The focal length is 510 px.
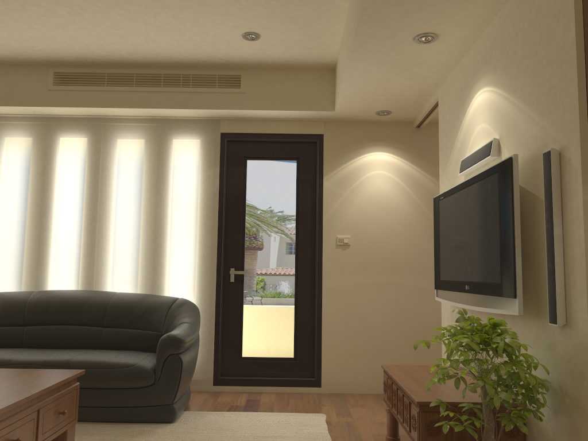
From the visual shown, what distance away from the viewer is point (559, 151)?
7.25 ft

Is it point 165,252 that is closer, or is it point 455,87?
point 455,87

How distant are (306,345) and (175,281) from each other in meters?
1.38

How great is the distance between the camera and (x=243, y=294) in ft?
16.0

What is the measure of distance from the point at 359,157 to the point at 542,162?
2758 millimetres

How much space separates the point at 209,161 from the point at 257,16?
160 centimetres

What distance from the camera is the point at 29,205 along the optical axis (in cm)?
490

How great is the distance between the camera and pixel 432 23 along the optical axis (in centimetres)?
303

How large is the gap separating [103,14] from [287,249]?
2.54 m

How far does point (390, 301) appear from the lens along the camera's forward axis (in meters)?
4.83

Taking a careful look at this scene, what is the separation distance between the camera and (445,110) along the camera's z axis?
3909 mm

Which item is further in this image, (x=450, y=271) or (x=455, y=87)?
(x=455, y=87)

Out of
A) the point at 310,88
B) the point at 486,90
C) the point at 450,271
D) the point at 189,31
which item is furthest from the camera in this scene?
the point at 310,88

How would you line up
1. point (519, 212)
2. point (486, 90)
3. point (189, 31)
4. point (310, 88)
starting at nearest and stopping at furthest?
point (519, 212) < point (486, 90) < point (189, 31) < point (310, 88)

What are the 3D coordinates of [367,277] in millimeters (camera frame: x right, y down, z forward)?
(703, 545, 4853)

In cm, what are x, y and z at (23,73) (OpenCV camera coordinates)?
(-252, -137, 474)

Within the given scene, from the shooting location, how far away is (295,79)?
474cm

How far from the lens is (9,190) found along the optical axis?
4911 mm

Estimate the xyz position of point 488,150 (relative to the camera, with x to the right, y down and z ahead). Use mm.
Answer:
(1113, -403, 2915)

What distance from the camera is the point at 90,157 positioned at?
495 centimetres

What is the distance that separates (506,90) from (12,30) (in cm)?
372

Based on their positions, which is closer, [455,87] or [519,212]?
[519,212]

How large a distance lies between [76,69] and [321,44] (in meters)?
2.31
